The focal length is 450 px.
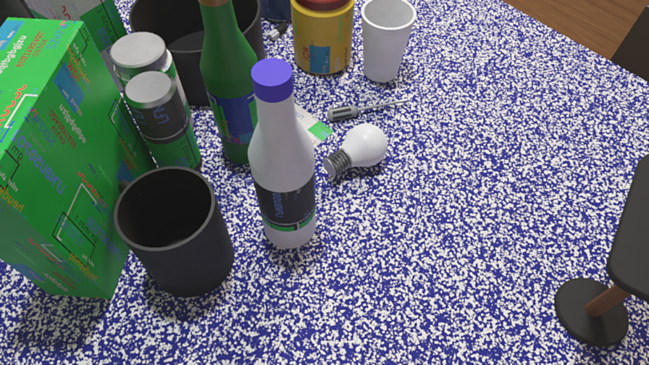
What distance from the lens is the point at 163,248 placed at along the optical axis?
0.382 m

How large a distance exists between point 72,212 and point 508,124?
0.526 meters

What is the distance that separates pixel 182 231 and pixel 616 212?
50.6cm

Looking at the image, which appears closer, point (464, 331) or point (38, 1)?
point (464, 331)

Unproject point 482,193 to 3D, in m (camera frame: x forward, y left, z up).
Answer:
(0.548, -0.191, -0.013)

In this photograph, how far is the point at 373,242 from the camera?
1.672 ft

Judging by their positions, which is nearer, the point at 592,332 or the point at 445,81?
the point at 592,332

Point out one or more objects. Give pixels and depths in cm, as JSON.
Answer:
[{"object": "bulb", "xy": [358, 150], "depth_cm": 53.1}, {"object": "screwdriver", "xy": [353, 110], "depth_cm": 60.4}, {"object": "cup", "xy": [385, 40], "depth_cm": 58.4}, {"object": "bottle", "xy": [282, 158], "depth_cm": 38.0}]

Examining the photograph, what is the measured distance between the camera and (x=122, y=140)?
1.544 feet

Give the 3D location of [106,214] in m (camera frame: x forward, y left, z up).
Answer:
(0.447, 0.216, -0.031)

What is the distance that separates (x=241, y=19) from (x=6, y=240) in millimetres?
452

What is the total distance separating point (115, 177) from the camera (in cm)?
46.1

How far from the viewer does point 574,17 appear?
72.96 inches

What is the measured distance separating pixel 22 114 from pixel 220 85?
0.182m

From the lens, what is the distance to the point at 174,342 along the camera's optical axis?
44.7 cm

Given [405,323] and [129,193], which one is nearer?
[129,193]

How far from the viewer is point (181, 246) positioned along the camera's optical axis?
386mm

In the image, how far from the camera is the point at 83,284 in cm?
43.9
